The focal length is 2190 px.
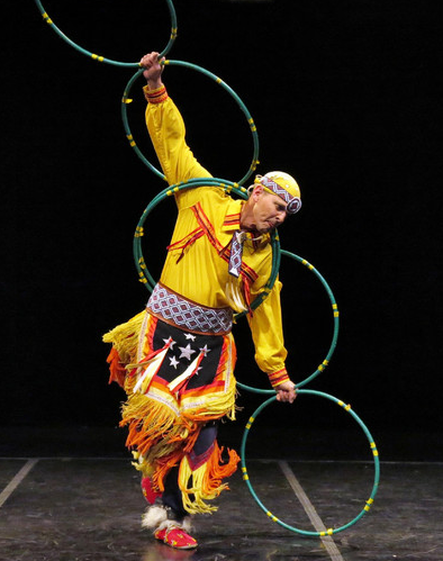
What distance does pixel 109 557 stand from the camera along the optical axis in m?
6.79

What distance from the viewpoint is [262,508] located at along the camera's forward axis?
24.6 ft

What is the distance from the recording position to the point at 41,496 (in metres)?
8.71

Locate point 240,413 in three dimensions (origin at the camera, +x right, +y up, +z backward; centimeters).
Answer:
(9, -66, -1095)

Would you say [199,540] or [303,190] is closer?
[199,540]

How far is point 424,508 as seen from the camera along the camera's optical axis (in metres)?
8.46

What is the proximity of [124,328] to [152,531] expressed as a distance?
2.30ft

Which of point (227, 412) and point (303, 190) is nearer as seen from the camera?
point (227, 412)

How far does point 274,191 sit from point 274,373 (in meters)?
0.62

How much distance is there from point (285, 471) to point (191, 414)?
3.08 m

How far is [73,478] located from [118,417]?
1144 millimetres

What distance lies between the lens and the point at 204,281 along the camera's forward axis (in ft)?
22.7

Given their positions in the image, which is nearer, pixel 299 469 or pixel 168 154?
pixel 168 154

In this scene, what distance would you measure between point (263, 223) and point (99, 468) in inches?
135

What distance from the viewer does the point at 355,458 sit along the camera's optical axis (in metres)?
10.6

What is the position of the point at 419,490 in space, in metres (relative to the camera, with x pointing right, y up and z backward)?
(0.83, -0.88, -9.17)

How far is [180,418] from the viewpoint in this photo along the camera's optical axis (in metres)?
6.92

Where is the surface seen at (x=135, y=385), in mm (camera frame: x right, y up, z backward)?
(-279, -339, -7111)

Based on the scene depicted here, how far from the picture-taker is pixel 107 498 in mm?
8628

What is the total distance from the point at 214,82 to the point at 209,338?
3626 mm

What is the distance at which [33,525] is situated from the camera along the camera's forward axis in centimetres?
766
